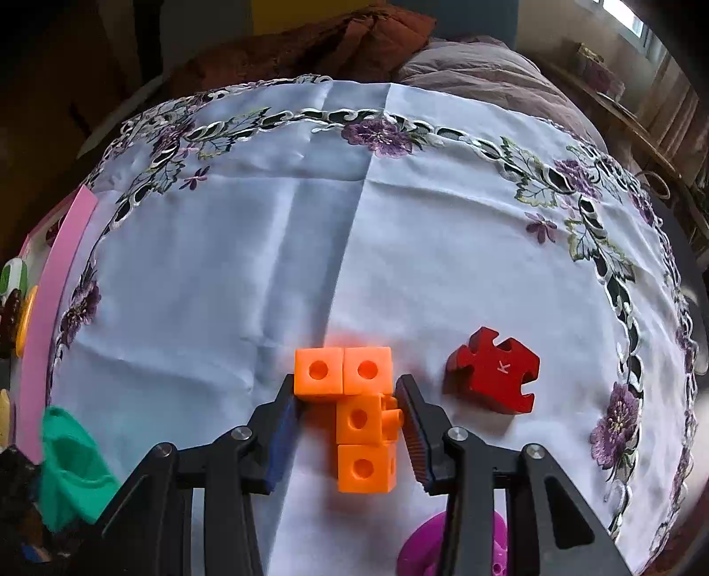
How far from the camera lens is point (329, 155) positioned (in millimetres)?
177

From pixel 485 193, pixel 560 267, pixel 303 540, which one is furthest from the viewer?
pixel 485 193

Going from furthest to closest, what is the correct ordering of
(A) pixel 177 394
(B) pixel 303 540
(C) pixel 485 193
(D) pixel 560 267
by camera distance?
(C) pixel 485 193, (D) pixel 560 267, (A) pixel 177 394, (B) pixel 303 540

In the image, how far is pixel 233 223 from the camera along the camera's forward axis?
0.155 metres

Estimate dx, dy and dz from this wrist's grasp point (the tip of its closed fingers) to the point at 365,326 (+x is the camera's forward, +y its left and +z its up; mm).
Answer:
(1, -7, 28)

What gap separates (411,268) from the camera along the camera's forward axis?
142mm

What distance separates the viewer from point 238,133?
19.7 centimetres

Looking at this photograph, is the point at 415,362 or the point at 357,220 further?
the point at 357,220

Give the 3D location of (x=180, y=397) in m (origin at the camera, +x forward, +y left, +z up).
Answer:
(0.115, 0.086, -0.045)

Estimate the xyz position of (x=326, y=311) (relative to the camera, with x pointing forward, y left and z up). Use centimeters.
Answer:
(13.3, 1.1, -0.1)

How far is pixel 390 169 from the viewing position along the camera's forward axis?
0.170 meters

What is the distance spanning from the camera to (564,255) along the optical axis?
0.144 metres

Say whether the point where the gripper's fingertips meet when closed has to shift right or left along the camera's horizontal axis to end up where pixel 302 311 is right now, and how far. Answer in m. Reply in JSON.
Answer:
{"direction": "left", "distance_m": 0.024}

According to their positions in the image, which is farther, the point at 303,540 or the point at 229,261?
the point at 229,261

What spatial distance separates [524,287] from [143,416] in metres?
0.229

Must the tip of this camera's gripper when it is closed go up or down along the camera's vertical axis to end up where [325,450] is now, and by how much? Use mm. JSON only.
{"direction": "down", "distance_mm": 25}

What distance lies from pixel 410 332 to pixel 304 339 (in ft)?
0.166

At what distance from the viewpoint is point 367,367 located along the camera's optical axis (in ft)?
0.350

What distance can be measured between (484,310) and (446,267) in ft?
0.103

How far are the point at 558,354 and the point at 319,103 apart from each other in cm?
28.9

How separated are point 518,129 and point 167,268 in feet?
1.127

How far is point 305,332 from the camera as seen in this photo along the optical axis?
129 millimetres

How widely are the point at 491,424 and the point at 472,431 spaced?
0.011 meters

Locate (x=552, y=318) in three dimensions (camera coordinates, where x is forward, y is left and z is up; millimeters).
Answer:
(129, -121, -5)

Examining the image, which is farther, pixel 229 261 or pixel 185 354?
pixel 229 261

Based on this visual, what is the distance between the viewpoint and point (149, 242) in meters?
0.152

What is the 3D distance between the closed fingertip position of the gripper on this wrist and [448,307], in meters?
0.063
